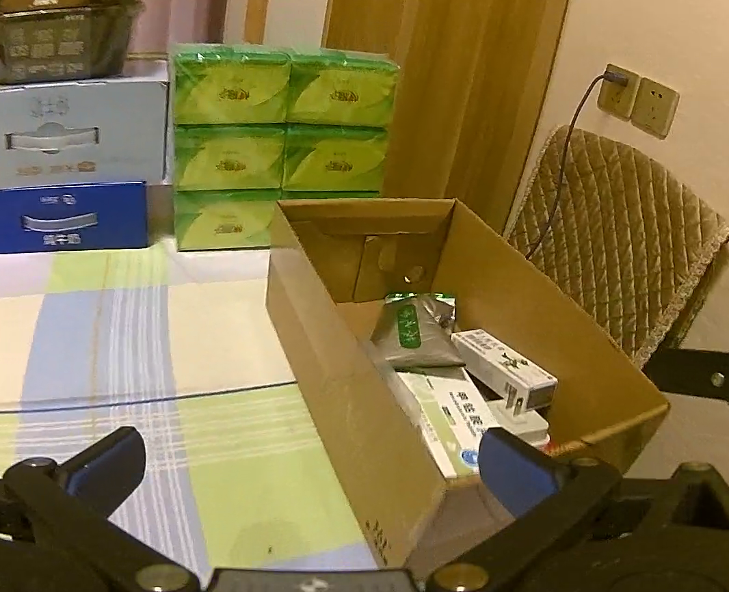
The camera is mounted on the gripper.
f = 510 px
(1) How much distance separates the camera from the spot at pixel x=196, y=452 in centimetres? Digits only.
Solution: 37.3
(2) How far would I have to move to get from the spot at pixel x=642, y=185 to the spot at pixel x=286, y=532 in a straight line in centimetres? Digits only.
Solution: 74.7
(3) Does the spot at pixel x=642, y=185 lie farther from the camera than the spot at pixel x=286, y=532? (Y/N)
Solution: Y
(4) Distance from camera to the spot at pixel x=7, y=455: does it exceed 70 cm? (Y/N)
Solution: N
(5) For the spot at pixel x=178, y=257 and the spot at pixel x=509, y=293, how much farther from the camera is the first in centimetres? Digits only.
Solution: 10.3
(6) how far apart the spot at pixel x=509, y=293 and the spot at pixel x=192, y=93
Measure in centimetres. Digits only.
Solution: 39.2
